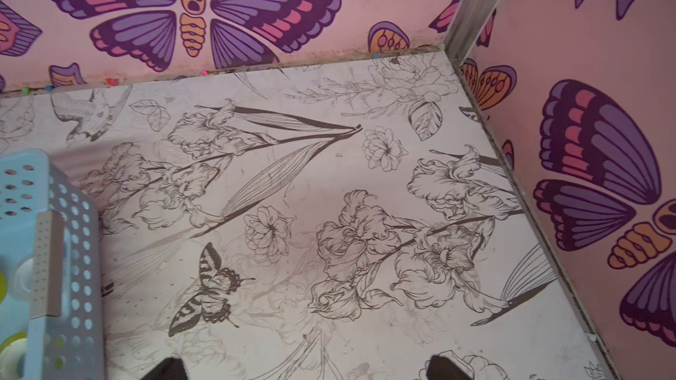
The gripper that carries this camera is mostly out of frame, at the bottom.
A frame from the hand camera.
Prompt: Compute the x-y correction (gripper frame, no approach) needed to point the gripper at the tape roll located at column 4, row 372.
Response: left by 26.3 cm / down by 11.9 cm

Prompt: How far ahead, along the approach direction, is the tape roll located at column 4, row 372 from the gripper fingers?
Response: 8.4 cm

